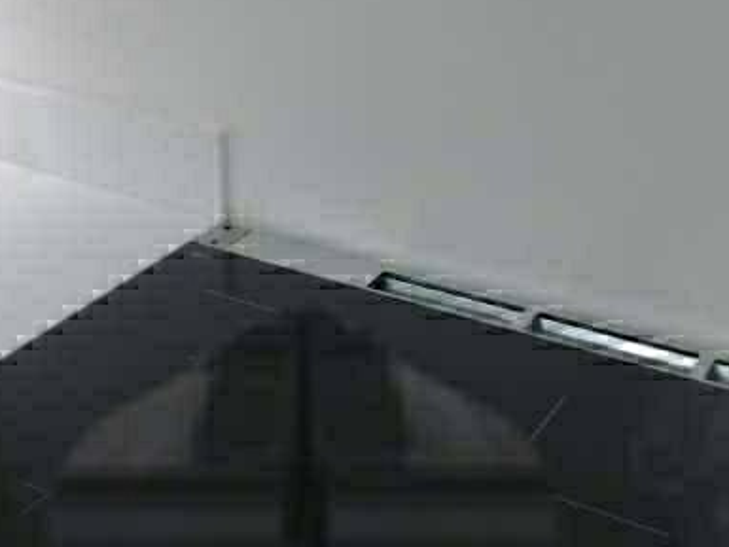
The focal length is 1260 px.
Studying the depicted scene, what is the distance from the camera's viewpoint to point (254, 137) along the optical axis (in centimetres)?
97.1

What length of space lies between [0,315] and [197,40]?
25.1 cm

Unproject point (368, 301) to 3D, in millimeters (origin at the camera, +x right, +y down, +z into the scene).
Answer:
(3, 21, 930)

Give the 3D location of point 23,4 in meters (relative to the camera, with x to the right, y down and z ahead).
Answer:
(-0.268, -0.212, 0.997)

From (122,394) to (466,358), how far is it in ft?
0.770

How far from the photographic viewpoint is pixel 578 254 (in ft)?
3.002

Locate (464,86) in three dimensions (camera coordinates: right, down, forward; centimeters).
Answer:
(7.0, -13.1, 88.9)

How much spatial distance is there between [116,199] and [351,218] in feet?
0.683

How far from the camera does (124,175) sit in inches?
40.46

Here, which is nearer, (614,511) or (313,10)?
(614,511)

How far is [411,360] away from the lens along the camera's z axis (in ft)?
2.877

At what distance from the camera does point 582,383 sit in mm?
859

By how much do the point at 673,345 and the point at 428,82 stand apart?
25.5 centimetres

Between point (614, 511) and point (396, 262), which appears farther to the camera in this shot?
point (396, 262)

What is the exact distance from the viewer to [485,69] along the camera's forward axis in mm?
877

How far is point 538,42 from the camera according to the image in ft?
2.804

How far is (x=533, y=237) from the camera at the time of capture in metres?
0.922

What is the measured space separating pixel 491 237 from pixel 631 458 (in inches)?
8.43

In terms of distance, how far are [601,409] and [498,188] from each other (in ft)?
0.592

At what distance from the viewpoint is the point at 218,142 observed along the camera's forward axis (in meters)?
0.980
